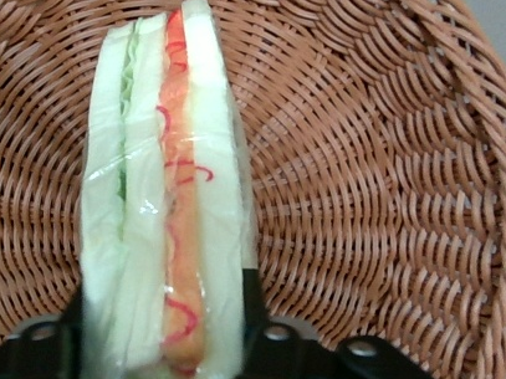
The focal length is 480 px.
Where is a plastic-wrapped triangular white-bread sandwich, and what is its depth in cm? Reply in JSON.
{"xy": [167, 213], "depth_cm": 13.6}
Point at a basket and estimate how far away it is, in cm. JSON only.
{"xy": [394, 162], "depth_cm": 22.5}
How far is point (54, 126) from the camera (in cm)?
22.6
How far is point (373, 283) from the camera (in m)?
0.233
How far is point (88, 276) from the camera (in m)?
0.135
